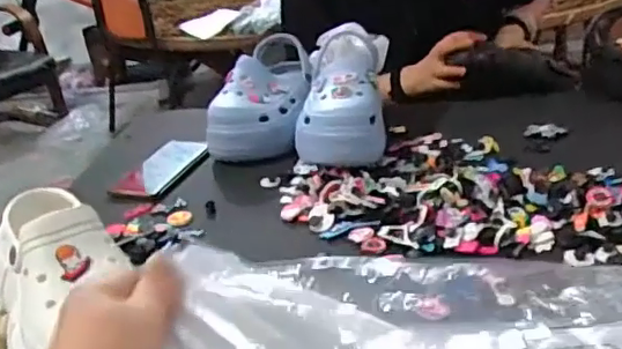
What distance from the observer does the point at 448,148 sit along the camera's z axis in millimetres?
849

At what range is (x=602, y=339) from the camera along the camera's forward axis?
0.853ft

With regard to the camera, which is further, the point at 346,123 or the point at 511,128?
the point at 511,128

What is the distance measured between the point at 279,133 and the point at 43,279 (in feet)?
1.39

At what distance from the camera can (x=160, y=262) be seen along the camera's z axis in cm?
40.8

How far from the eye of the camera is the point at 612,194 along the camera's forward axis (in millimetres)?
687

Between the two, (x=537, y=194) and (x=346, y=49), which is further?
(x=346, y=49)

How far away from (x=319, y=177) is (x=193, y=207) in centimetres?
15.3

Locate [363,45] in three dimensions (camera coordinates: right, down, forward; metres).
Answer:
(0.070, -0.172, 0.887)

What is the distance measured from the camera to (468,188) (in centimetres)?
71.6

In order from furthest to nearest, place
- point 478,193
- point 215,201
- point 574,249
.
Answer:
point 215,201 > point 478,193 > point 574,249

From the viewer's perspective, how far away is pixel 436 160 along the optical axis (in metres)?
0.81

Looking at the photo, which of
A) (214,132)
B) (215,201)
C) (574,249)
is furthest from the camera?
(214,132)

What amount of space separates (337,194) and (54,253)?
1.028 ft

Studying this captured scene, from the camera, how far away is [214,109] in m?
0.87

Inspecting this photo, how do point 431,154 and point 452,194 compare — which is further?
point 431,154

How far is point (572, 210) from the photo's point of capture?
69.1 centimetres

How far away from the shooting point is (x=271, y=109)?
0.88 m

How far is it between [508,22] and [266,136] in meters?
0.57

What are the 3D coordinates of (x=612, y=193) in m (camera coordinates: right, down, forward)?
(0.311, 0.020, 0.688)

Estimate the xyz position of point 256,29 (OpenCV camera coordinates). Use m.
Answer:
(-0.228, -0.603, 2.769)

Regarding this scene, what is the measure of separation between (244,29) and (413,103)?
187.0cm

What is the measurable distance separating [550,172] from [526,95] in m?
0.26
